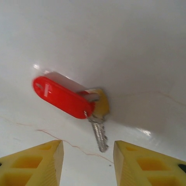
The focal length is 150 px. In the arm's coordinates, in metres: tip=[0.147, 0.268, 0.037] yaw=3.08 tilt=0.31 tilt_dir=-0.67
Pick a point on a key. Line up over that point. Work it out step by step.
Key: pixel (99, 131)
Going straight down, the gripper lands at: (96, 128)
Error right in the image ≈ 0.002 m
Error up in the image ≈ -0.003 m
Image right, in the arm's axes = (cos(yaw), sin(yaw)) = (cos(3.08), sin(3.08)) = (-0.998, 0.062)
Image up, in the arm's axes = (-sin(yaw), cos(yaw)) = (-0.062, -0.998)
Move = error right × image right + error up × image up = 0.002 × (-0.998, 0.062) + (-0.003) × (-0.062, -0.998) = (-0.002, 0.003) m
Target = tip + move = (0.147, 0.268) + (-0.002, 0.003) = (0.145, 0.271) m
Length of the move = √((-0.002)² + 0.003²) = 0.004 m
Already lined up (within 0.02 m)? 0.004 < 0.02, so yes
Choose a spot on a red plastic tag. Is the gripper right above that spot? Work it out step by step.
Red plastic tag: pixel (62, 96)
Going straight down, the gripper lands at: (96, 128)
Error right in the image ≈ -0.024 m
Error up in the image ≈ 0.026 m
Image right, in the arm's axes = (cos(yaw), sin(yaw)) = (cos(3.08), sin(3.08)) = (-0.998, 0.062)
Image up, in the arm's axes = (-sin(yaw), cos(yaw)) = (-0.062, -0.998)
Move = error right × image right + error up × image up = -0.024 × (-0.998, 0.062) + 0.026 × (-0.062, -0.998) = (0.022, -0.027) m
Target = tip + move = (0.147, 0.268) + (0.022, -0.027) = (0.169, 0.241) m
Length of the move = √(0.022² + (-0.027)²) = 0.035 m
Lined up (within 0.02 m)? 0.035 ≥ 0.02, so no
